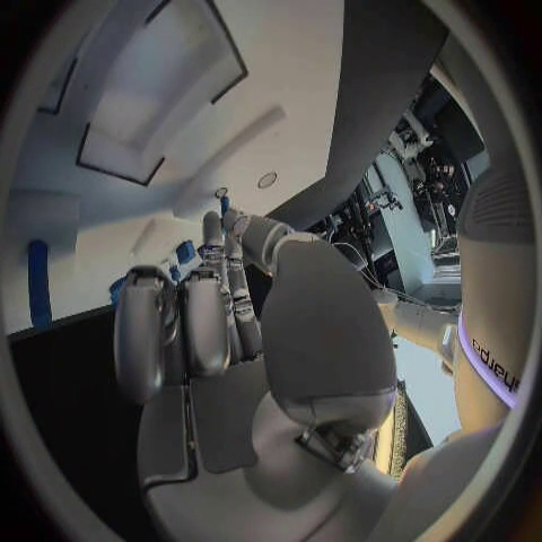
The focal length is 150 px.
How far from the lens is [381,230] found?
141.1cm

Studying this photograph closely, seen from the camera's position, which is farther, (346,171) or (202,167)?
(346,171)

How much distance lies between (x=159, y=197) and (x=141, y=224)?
33 mm

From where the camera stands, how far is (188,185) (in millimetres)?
106

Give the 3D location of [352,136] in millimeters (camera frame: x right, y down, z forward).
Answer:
(113, -142, 154)

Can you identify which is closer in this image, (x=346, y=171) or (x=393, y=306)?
(x=346, y=171)

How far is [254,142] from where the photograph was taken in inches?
4.04

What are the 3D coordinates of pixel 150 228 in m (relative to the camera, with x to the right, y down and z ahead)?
(-0.113, -0.032, 0.121)

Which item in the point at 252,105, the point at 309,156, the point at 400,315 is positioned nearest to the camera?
the point at 252,105

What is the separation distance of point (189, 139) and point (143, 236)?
0.332ft

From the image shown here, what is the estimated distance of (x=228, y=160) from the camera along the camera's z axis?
0.105 m

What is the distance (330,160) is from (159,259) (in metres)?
0.267

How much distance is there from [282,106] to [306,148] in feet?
0.218

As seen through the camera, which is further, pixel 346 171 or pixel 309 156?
pixel 346 171

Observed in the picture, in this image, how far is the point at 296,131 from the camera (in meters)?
0.111

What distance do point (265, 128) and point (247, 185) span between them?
6.0 cm

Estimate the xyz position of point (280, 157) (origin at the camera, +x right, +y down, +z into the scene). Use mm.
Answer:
(13, -89, 135)

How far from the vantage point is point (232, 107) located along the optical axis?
69mm

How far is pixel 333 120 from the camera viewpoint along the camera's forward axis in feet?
0.378

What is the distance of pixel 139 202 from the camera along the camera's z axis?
0.089 metres

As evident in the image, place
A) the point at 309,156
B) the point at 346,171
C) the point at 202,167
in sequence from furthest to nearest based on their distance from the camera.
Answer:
1. the point at 346,171
2. the point at 309,156
3. the point at 202,167

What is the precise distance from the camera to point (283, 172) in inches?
6.42

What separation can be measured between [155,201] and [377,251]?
6.043 ft
